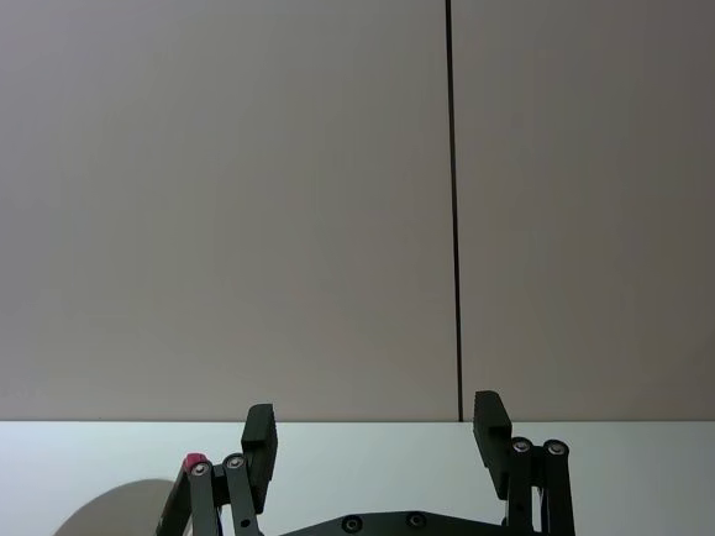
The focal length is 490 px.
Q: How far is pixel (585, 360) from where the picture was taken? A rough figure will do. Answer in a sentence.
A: Measured from the camera, pixel (585, 360) is 47 centimetres away.
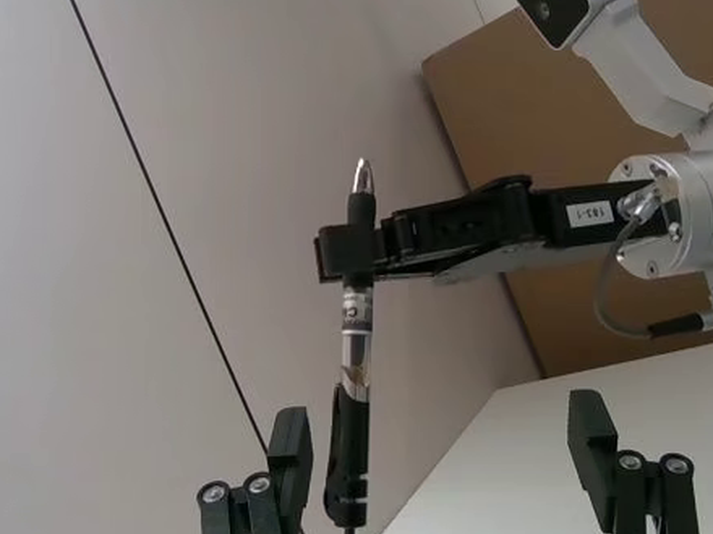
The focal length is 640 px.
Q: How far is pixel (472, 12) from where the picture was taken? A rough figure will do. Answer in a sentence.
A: Measured from the camera, pixel (472, 12) is 133 centimetres away.
